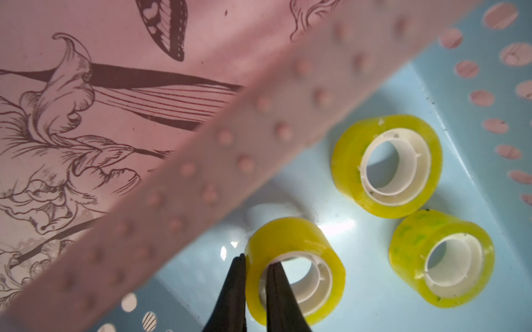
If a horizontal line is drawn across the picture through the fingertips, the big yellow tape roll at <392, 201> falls above it.
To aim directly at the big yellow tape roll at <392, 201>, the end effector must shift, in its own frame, up.
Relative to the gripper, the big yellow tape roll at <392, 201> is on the right.
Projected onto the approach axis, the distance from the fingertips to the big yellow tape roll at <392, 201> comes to 1.7 centimetres.
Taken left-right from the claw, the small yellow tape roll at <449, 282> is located 11.4 centimetres to the right.
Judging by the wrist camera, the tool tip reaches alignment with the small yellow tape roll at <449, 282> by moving down.
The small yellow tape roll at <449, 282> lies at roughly 11.0 centimetres from the camera.
